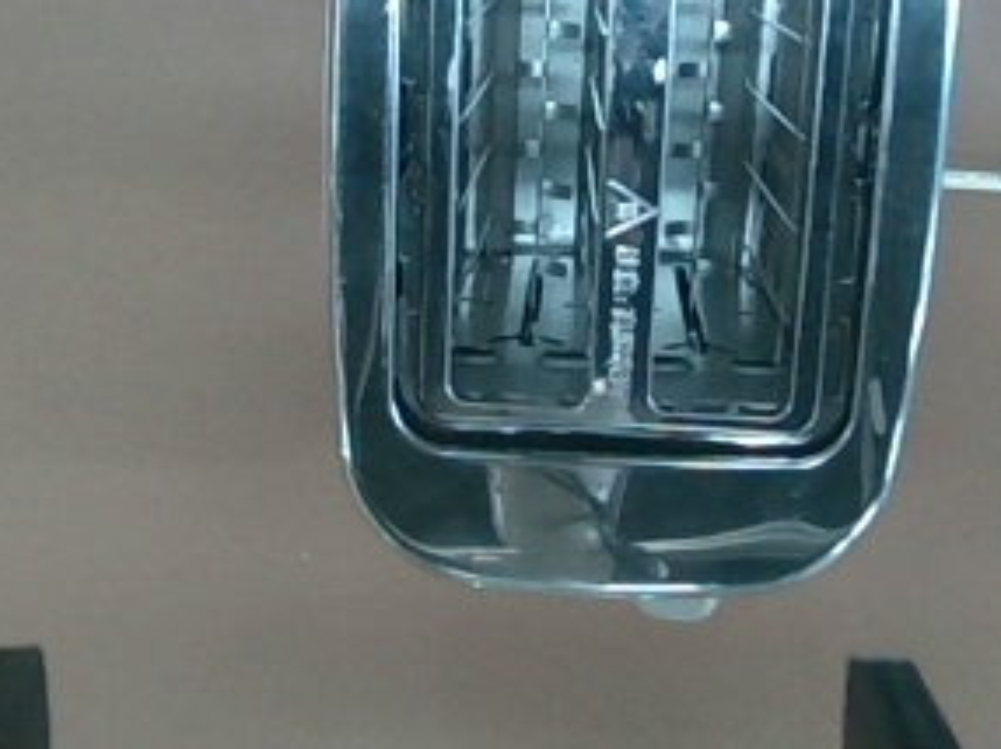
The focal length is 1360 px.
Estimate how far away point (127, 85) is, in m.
0.52
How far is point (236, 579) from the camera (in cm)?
56.1
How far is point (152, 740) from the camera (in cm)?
57.7
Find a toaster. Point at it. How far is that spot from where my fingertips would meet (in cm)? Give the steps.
Where the fingertips would meet: pixel (462, 687), depth ≈ 16.4 cm
Toaster: pixel (638, 190), depth ≈ 33.9 cm
Ahead = object depth - fingertip depth = 33.9 - 16.4 = 17.5 cm
Right of the fingertips ≈ 3.3 cm
Down from the fingertips ≈ -6.1 cm
Straight-line distance = sqrt(ahead^2 + right^2 + down^2) = sqrt(17.5^2 + 3.3^2 + (-6.1)^2) = 18.8 cm
